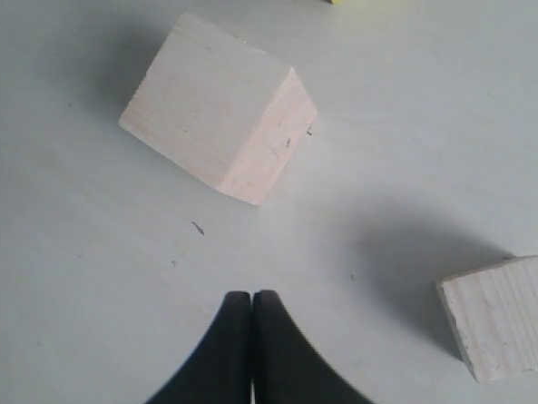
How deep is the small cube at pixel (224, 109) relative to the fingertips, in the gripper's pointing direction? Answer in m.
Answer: ~0.152 m.
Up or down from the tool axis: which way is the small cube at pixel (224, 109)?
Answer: Up.
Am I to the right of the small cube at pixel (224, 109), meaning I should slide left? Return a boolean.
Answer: True
